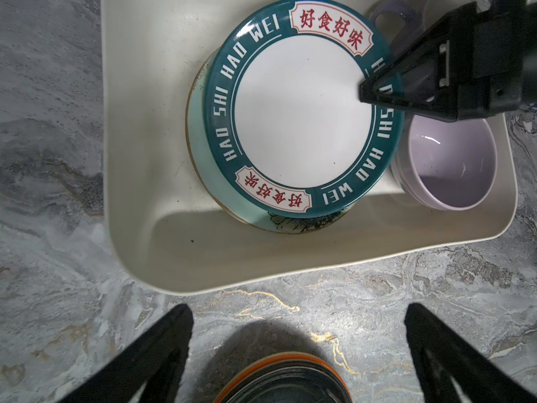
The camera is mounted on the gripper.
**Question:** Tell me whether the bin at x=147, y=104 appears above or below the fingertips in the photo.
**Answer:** The bin at x=147, y=104 appears above the fingertips in the photo.

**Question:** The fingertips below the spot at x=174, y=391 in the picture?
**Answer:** No.

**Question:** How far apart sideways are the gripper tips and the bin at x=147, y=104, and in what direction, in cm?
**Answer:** Around 14.4 centimetres left.

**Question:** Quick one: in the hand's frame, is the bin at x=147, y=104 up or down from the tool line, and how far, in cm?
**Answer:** The gripper should go 6.0 centimetres up.

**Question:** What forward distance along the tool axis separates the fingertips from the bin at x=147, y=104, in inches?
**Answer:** I'd say 6.6 inches.

